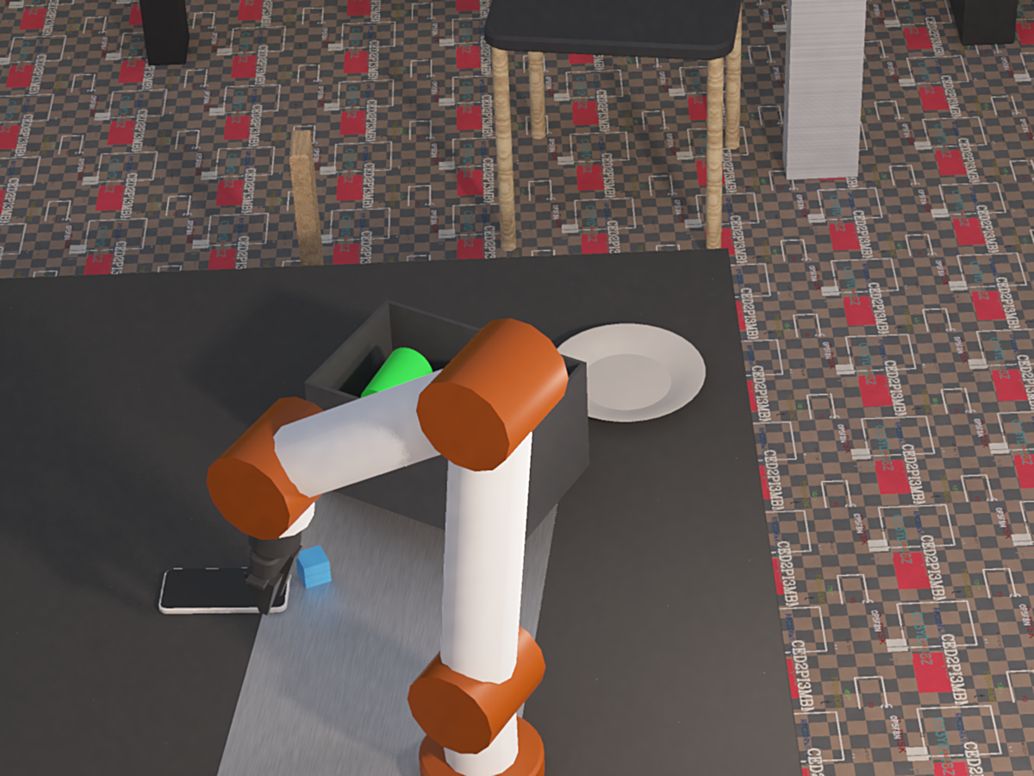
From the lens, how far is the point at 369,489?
351.2cm

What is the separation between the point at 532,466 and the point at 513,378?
2.284 feet

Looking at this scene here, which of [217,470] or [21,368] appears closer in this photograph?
[217,470]

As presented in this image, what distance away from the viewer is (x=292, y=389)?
3.725 m

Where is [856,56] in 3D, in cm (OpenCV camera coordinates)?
(62.6, -61.0, 500.1)

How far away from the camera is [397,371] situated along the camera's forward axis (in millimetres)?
3485

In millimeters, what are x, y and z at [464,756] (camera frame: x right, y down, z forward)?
(-59, 417, 3075)

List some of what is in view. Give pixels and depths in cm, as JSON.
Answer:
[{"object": "phone", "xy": [211, 592], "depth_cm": 339.2}, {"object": "plate", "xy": [636, 371], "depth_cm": 372.2}]

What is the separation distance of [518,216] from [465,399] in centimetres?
242.3

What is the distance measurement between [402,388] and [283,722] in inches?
22.93

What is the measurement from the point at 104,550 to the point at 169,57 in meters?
2.281

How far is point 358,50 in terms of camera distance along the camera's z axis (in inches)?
220.61

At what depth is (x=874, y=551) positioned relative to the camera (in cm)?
433.4

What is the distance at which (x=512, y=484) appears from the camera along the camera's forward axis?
2.809m

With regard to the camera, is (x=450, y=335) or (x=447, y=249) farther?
(x=447, y=249)

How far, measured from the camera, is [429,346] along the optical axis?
141.43 inches

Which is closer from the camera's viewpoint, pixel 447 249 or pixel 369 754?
pixel 369 754

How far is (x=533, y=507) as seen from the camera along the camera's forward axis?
345.2 centimetres
